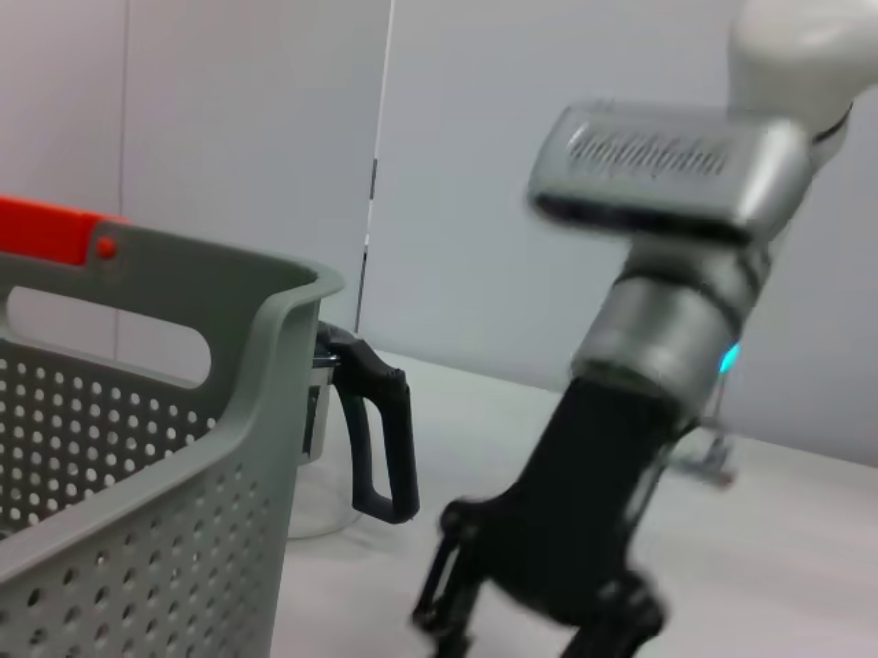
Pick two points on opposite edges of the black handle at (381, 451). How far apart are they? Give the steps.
Physical span ≈ 11.2 cm
Edge pixels: (357, 337), (397, 522)
Span in pixels = √((397 - 357)² + (522 - 337)²) = 189 px
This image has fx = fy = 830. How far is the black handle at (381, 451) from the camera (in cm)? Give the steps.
Depth = focal length · physical span / span in pixels = 830 · 11.2 / 189 = 49.2 cm
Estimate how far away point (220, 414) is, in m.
0.344
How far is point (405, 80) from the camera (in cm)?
84.2
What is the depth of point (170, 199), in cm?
58.3
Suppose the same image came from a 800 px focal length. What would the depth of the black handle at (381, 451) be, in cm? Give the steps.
Depth = focal length · physical span / span in pixels = 800 · 11.2 / 189 = 47.4 cm
